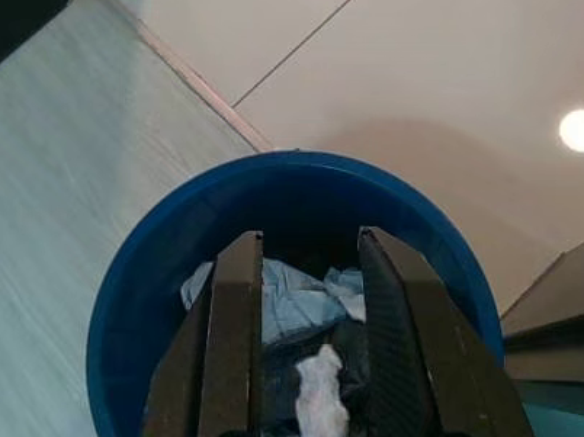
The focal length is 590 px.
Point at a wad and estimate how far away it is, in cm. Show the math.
Position in the image: (318, 398)
Endpoints: (295, 406), (341, 399)
Apparent size = sqrt((341 - 295)^2 + (406 - 399)^2) = 47 px
True size ≈ 3.5 cm
Distance from the camera = focal length * true size / apparent size = 590 * 3.5 / 47 = 43.9 cm
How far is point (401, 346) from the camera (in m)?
0.081
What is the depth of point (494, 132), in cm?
74.4
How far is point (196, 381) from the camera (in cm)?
7.4
